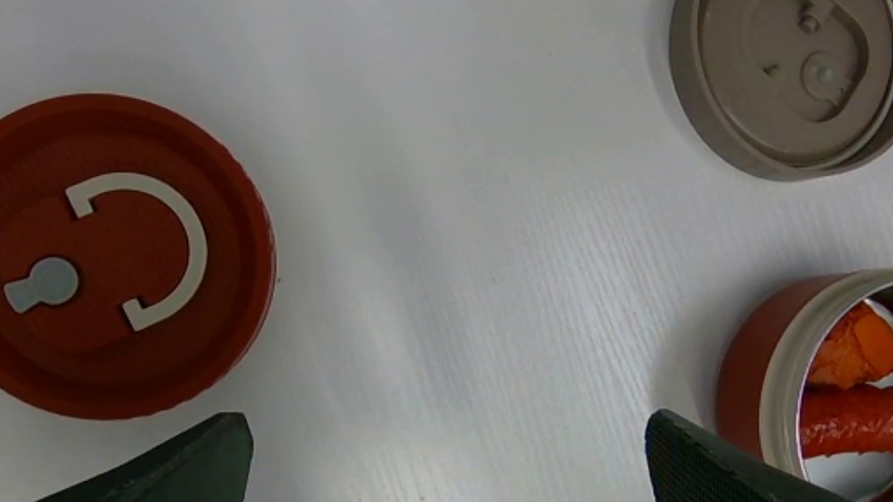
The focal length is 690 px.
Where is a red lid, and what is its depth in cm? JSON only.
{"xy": [101, 251], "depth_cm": 24.2}
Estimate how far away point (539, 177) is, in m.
0.285
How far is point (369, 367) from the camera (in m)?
0.276
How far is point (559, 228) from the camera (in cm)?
28.8
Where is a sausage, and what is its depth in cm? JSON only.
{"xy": [856, 420], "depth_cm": 27.8}
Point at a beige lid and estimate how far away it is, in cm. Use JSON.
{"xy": [802, 27], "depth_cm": 29.9}
